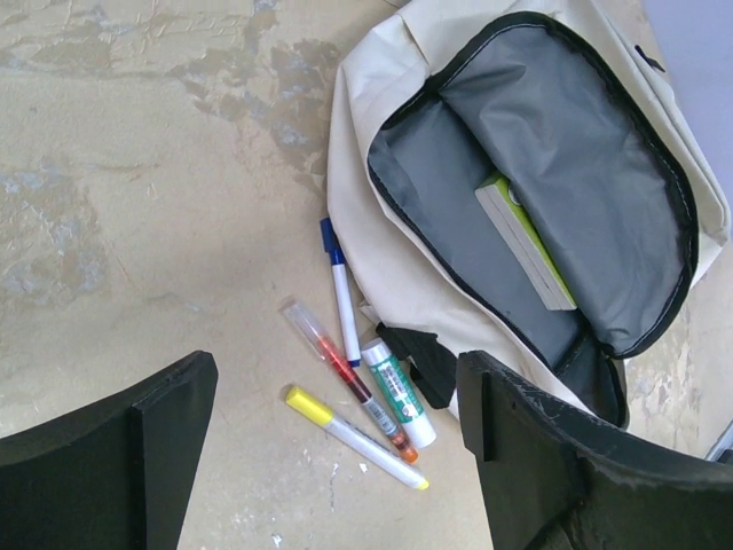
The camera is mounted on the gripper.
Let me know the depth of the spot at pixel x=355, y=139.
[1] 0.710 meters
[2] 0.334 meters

2

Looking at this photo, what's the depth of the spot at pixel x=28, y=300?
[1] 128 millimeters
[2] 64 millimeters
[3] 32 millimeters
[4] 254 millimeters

4

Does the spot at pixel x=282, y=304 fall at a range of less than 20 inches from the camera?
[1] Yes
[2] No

1

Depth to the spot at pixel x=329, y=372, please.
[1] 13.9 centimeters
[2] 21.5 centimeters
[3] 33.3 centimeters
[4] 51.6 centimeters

3

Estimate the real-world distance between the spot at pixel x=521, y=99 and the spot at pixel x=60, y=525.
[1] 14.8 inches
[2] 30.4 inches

1

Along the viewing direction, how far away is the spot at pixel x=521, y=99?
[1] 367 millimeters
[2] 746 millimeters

1

